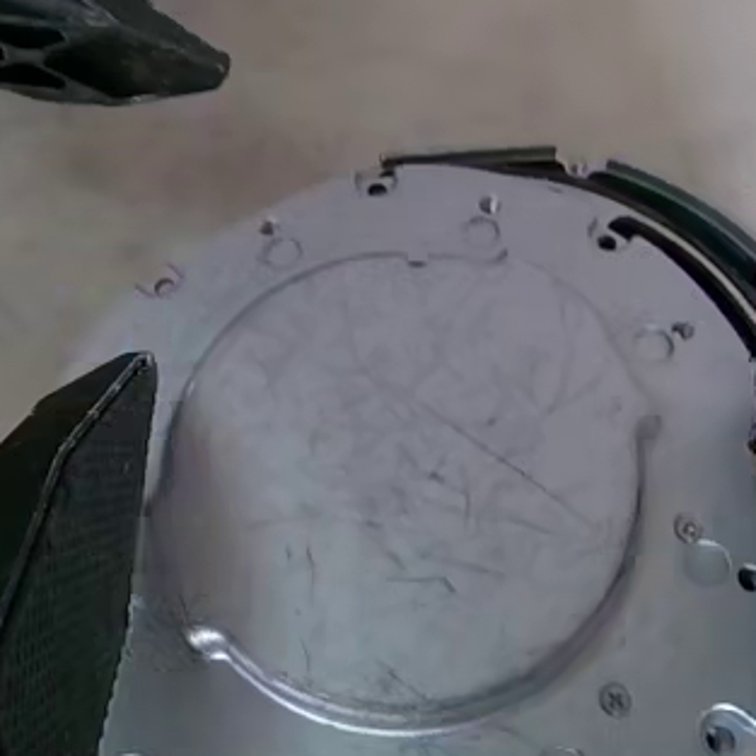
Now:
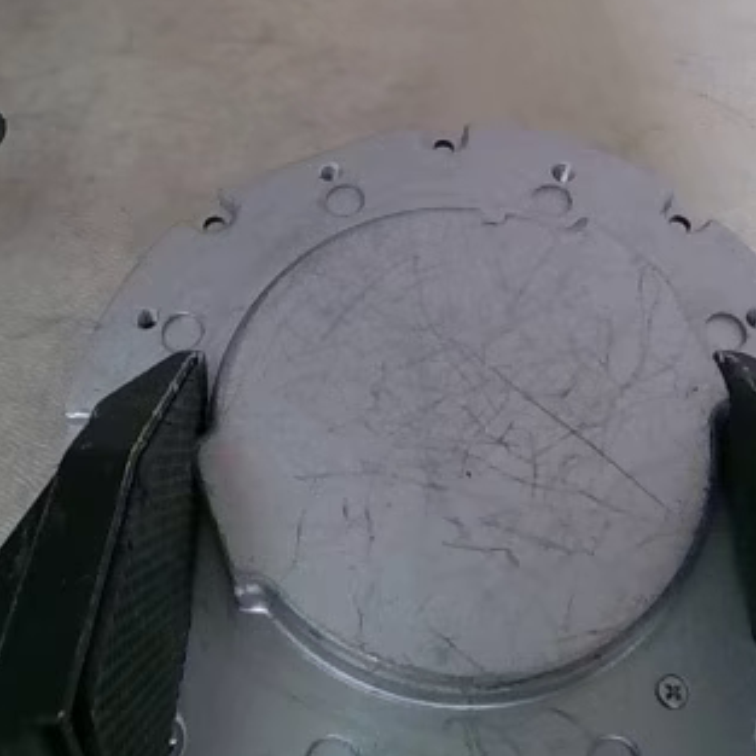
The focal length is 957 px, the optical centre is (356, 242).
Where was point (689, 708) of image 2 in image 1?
moved
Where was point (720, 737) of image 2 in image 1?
moved
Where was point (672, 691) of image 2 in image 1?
moved
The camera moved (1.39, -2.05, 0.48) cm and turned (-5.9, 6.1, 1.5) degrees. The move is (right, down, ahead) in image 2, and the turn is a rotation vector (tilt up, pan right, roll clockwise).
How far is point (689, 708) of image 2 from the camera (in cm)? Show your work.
Same point in image 1: it moved, so can't triangulate
Depth by eye: about 8.7 cm
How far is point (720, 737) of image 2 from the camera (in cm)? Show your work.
Same point in image 1: it moved, so can't triangulate
Depth by eye: about 8.6 cm
